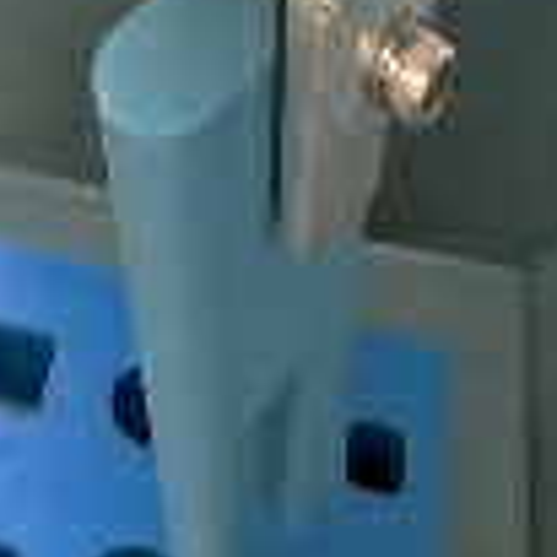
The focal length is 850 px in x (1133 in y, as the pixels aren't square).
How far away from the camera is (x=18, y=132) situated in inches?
17.13

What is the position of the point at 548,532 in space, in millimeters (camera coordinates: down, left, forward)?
(83, -117, 370)

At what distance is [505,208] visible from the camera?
0.427 metres

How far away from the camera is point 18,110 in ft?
1.405

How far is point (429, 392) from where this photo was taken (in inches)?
13.75

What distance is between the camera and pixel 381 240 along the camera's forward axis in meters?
0.445

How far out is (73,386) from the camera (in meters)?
0.337

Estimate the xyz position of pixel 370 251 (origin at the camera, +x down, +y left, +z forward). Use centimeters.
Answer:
(-1.0, -4.7, 44.4)

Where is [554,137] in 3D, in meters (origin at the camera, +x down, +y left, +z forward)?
(-0.049, -0.129, 0.404)

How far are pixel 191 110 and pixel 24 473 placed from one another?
0.736 feet

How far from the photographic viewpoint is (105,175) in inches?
17.42

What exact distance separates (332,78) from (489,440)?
0.297m

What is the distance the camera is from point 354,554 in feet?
1.035

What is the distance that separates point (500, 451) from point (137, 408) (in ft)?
0.554

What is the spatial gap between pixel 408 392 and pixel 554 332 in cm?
10.2

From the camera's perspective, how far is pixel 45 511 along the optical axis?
313mm

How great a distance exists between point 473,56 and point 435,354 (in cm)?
10.6
